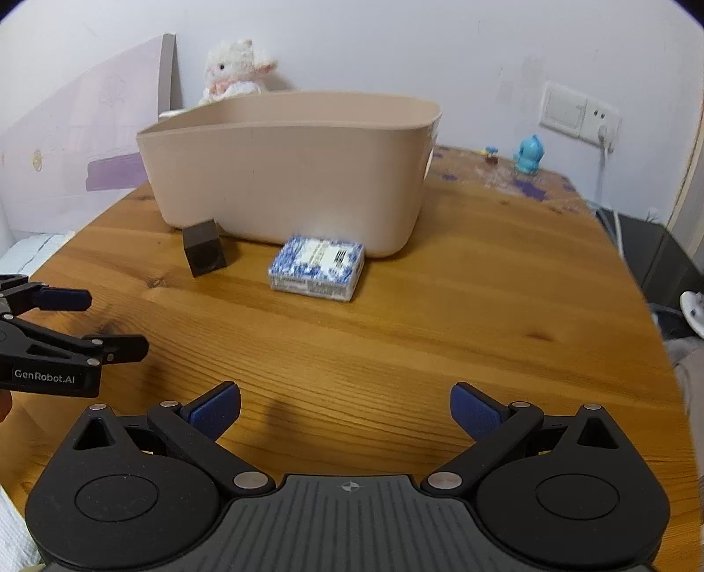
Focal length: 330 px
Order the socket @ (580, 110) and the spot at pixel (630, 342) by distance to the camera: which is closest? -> spot at pixel (630, 342)
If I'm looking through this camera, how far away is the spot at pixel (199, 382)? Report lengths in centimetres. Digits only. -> 19.2
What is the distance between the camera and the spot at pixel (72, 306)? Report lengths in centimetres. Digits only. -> 20.0
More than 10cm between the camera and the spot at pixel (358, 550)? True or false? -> False
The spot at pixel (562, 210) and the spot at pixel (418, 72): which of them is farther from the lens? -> spot at pixel (418, 72)
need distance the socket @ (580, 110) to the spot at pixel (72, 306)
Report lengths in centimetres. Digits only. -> 79.3
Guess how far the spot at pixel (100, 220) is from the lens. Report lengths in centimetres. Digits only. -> 37.3
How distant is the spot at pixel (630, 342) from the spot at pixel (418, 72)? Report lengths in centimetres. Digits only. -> 55.1
